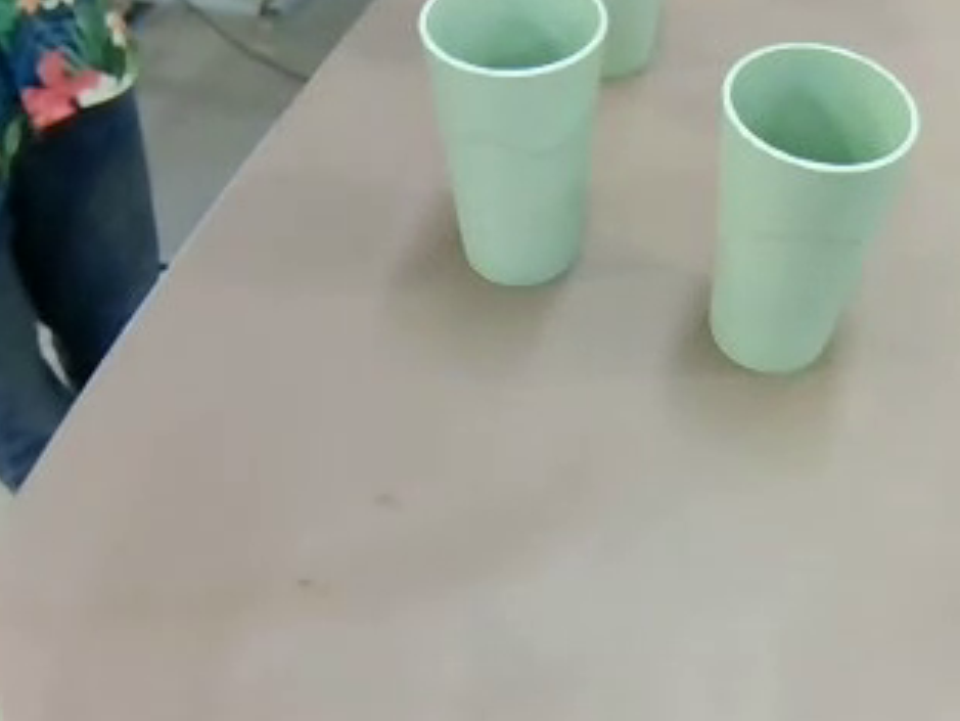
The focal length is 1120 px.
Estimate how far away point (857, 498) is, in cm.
54.7
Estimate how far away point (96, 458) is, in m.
0.562
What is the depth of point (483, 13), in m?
0.538
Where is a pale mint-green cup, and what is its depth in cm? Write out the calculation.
Pixel: (820, 124)
Endpoints: (720, 204), (883, 213)
Span in the image = sqrt((883 - 720)**2 + (213 - 204)**2) = 163 px
Real span ~ 7.4 cm
Depth = focal length * real span / span in the image = 1120 * 7.4 / 163 = 50.8 cm
